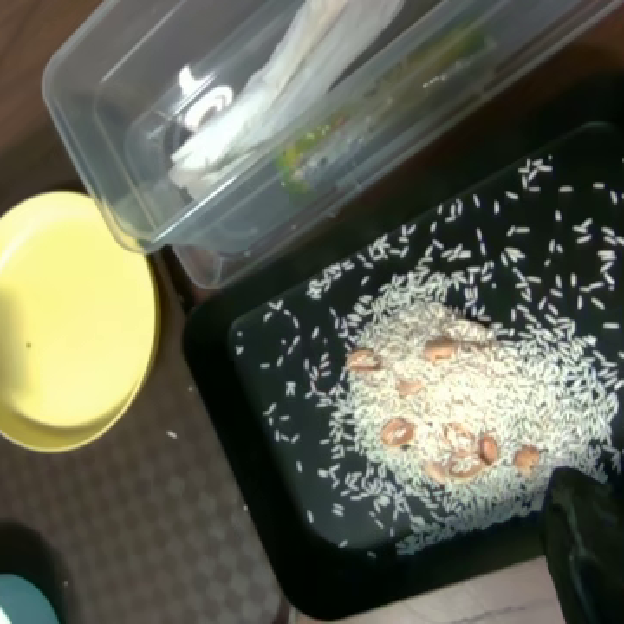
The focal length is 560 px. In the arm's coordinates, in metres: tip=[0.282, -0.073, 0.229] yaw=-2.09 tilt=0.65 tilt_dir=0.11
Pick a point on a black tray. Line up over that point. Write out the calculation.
Black tray: pixel (337, 581)
Spot straight below the gripper: (433, 407)
Error right in the image ≈ -0.055 m
Error up in the image ≈ -0.101 m
Image right, in the arm's axes = (cos(yaw), sin(yaw)) = (cos(-2.09), sin(-2.09)) = (-0.496, -0.868)
Image up, in the arm's axes = (-sin(yaw), cos(yaw)) = (0.868, -0.496)
Move = error right × image right + error up × image up = -0.055 × (-0.496, -0.868) + (-0.101) × (0.868, -0.496) = (-0.060, 0.098) m
Goal = tip + move = (0.282, -0.073) + (-0.060, 0.098) = (0.222, 0.025) m
Distance to move = √((-0.060)² + 0.098²) = 0.115 m
Lined up to begin with (within 0.02 m)? 0.115 ≥ 0.02, so no
